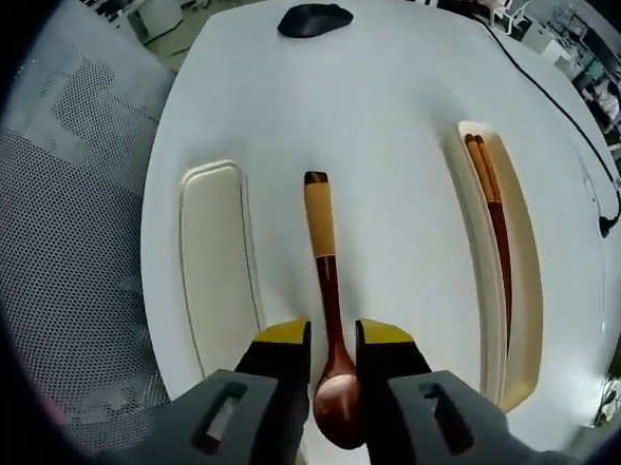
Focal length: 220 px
What's the camera depth reading for pixel (382, 121)? Use centimeters. Reply in plain English.
15.6 centimetres from the camera.

Figure out whether pixel (230, 117) or the wooden spoon @ (325, 292) is nearer the camera. Reply in plain English.
Pretty sure it's the wooden spoon @ (325, 292).

Less than 7 centimetres between the lens and pixel (502, 178)?
no

i need the depth for pixel (314, 379)
Use centimeters. Reply in plain English.
Depth: 11.8 centimetres.

Need depth of pixel (162, 297) from the camera. Use centimeters. Reply in plain English.
I'd estimate 13.5 centimetres.

